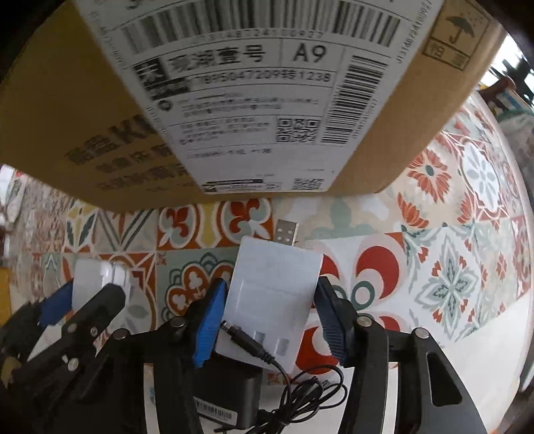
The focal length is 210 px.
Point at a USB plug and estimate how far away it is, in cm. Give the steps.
Location: (287, 232)
Opposite edges: (274, 230), (296, 234)
Span in the image = √((296 - 274)² + (234 - 230)²) = 22 px
Real span ≈ 1.3 cm
Depth = focal length · real span / span in the image = 210 · 1.3 / 22 = 12.4 cm
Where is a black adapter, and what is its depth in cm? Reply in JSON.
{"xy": [227, 397], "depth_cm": 8.0}
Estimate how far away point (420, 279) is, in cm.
10.3
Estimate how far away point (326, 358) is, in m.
0.102
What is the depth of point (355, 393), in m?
0.042
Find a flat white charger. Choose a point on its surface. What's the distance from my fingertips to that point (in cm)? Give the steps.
Where the fingertips would meet: at (271, 286), depth ≈ 12.9 cm
Flat white charger: at (272, 300), depth ≈ 10.5 cm
Ahead = object depth - fingertip depth = 10.5 - 12.9 = -2.4 cm
Right of the fingertips ≈ 0.0 cm
Down from the fingertips ≈ 0.1 cm
Distance = √(ahead² + right² + down²) = √((-2.4)² + 0.0² + 0.1²) = 2.4 cm
